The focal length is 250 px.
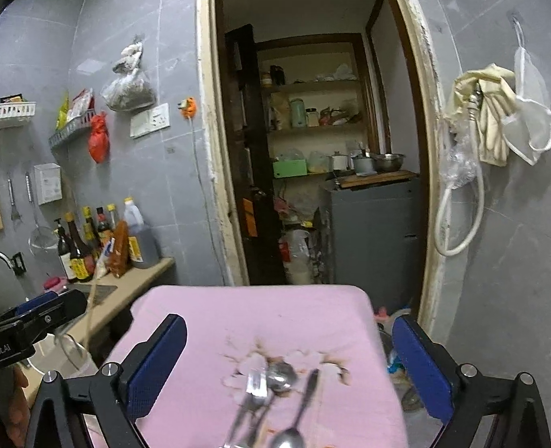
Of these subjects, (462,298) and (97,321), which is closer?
(97,321)

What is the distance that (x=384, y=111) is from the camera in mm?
1569

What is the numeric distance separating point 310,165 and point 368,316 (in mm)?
1695

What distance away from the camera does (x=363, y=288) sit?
3.882 ft

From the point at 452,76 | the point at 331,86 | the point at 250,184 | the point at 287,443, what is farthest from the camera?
the point at 331,86

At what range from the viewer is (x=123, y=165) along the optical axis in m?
0.80

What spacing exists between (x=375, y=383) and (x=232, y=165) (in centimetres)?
76.1

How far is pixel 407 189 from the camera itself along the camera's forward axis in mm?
1042

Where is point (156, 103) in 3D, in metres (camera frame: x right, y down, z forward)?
(-0.417, -0.428, 0.719)

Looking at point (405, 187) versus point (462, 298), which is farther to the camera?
point (405, 187)

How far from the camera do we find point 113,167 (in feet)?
2.65

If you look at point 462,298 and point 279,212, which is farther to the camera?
point 279,212

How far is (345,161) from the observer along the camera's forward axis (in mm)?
1866

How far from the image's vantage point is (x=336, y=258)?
3.781 ft

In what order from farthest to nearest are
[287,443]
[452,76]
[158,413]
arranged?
1. [452,76]
2. [158,413]
3. [287,443]

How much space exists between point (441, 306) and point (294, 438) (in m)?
0.82

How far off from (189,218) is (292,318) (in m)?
0.54

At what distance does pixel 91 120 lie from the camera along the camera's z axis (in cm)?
70.5

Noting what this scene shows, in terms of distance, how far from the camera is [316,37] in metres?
1.60

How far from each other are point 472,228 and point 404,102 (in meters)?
0.95

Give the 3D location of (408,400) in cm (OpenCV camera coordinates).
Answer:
(58.5, 76.5, 75.9)

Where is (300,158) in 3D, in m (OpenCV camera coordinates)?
(0.202, -0.534, 1.963)

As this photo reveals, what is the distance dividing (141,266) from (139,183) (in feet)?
0.99
